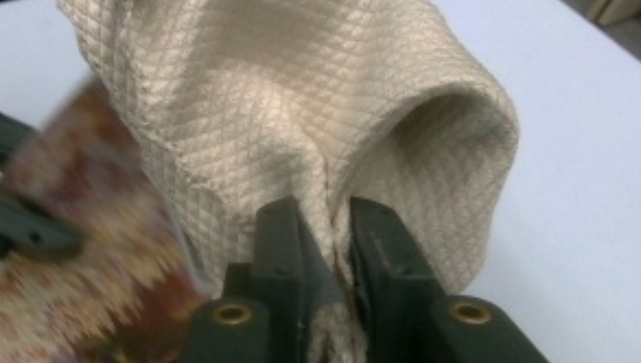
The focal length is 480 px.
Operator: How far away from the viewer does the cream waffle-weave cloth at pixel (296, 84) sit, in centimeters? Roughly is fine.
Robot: approximately 11 cm
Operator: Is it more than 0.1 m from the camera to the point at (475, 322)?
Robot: no
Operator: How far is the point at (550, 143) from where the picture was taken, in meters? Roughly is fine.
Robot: approximately 0.32 m
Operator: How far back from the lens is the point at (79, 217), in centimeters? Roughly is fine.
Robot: approximately 14 cm
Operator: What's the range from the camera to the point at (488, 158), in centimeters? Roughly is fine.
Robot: approximately 10 cm
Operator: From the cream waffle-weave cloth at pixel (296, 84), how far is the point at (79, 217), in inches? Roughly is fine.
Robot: approximately 3 in
